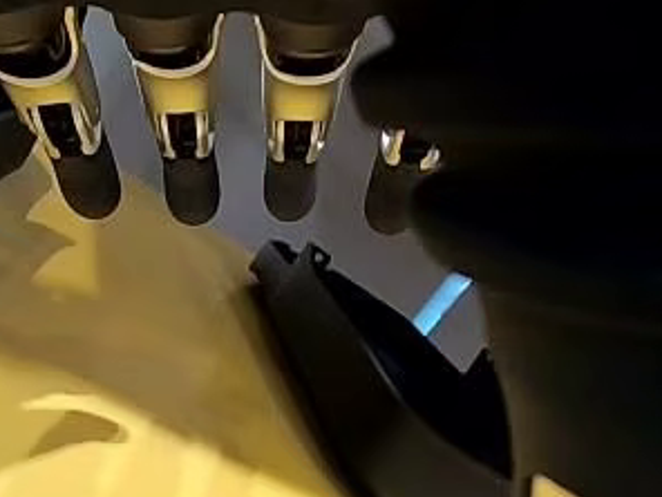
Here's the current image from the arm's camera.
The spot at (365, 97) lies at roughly 7 cm from the camera.
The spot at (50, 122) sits 15 cm from the camera.
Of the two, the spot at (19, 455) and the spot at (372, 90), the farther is the spot at (19, 455).
